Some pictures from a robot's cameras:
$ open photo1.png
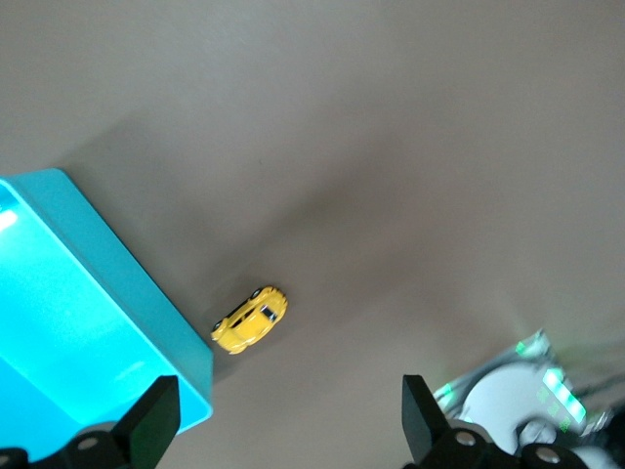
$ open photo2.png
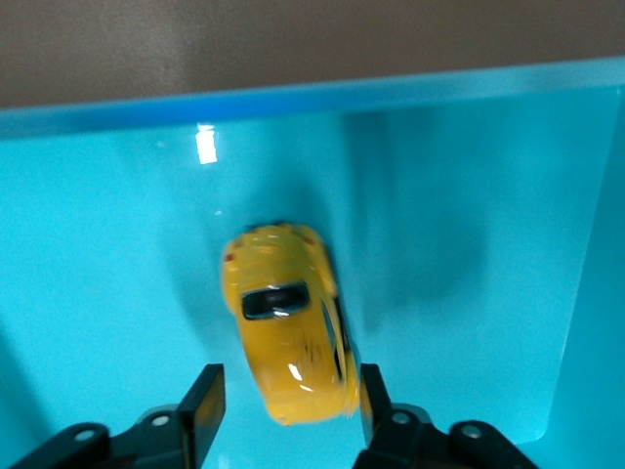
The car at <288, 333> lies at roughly 15.2 cm from the camera.
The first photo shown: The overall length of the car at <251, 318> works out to 10.6 cm.
